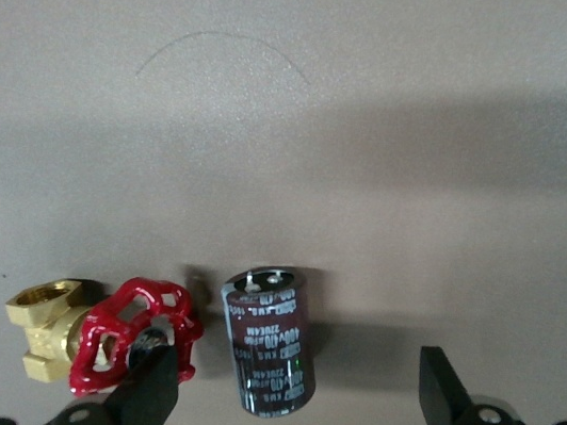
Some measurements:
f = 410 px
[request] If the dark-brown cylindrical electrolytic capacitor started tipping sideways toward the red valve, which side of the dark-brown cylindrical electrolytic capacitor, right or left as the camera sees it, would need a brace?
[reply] Left
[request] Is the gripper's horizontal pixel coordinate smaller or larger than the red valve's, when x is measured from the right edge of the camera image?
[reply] Smaller
